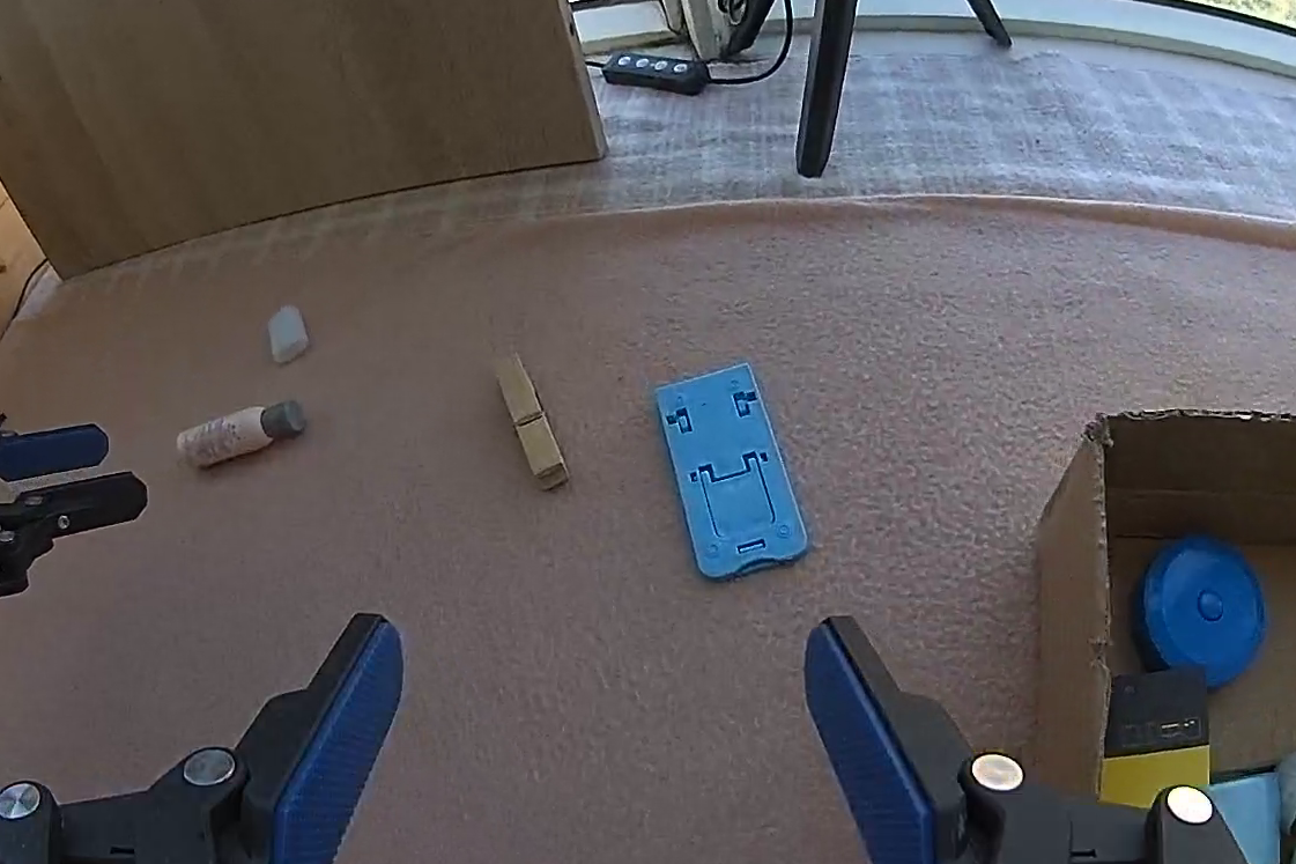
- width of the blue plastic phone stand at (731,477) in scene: 0.037 metres.
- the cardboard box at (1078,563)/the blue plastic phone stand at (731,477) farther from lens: The blue plastic phone stand.
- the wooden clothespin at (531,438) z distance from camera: 0.260 metres.
